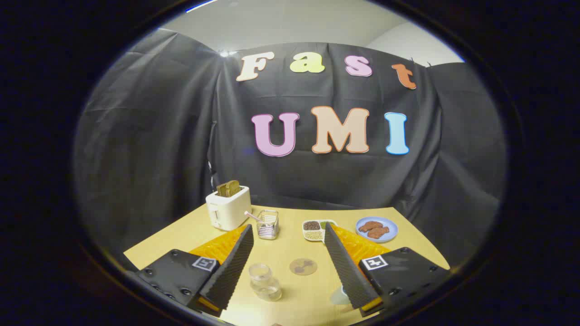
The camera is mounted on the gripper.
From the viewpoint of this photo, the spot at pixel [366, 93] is seven hundred forty-one millimetres away.
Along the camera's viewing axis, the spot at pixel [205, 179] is eight hundred seventy-eight millimetres out.
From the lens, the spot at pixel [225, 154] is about eight hundred eighty-three millimetres away.
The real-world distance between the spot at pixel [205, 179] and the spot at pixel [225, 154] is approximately two hundred forty-two millimetres.
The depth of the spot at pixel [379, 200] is eight hundred twenty-one millimetres.
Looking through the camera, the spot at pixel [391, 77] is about six hundred eighty-seven millimetres away.
